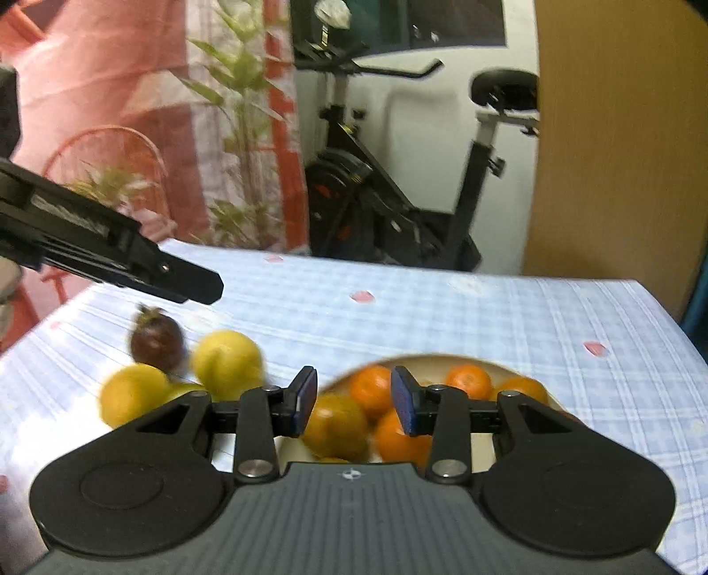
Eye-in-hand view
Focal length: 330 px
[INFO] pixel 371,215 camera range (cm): 116.8
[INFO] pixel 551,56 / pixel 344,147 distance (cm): 88.4
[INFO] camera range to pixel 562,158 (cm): 39.4
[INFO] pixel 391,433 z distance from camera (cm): 17.1
